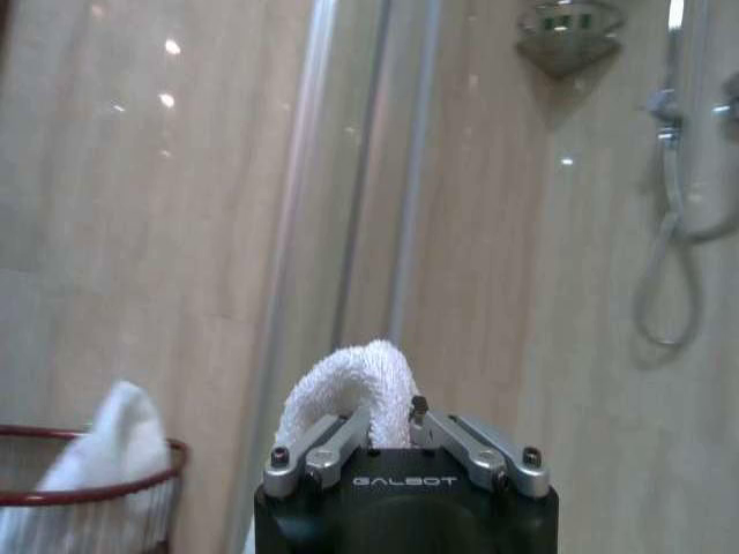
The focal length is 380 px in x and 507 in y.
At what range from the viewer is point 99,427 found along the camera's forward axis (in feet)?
2.064

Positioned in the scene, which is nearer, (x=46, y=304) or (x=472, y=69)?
(x=46, y=304)

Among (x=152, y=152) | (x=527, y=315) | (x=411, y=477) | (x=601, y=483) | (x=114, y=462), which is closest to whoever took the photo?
(x=411, y=477)

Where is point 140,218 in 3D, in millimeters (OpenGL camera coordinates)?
(-471, 95, -754)

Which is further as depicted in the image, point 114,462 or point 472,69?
point 472,69

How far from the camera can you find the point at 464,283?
1.102m

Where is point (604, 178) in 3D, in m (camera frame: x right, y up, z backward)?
(0.610, 0.206, -1.000)

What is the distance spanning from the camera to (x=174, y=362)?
2.522ft

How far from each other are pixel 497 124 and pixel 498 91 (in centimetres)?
7.9

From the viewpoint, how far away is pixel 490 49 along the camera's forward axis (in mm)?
1154

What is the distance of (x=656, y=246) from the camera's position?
86.6 centimetres

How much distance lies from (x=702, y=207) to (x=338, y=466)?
3.286ft

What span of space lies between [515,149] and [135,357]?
1130 millimetres

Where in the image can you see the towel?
[346, 394]

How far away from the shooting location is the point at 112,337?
0.722 m

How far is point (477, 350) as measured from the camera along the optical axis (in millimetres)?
1111

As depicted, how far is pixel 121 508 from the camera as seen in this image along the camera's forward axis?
1.768 feet

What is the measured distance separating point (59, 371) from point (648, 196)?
127.9 centimetres
